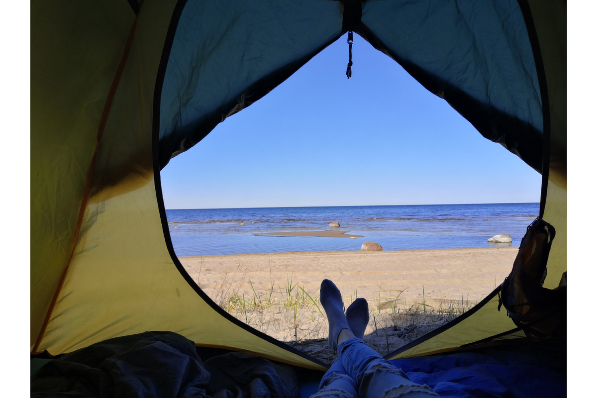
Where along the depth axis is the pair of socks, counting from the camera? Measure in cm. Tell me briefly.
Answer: Looks like 110.8 centimeters.
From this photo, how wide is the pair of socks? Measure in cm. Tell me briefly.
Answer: roughly 14.0 centimeters
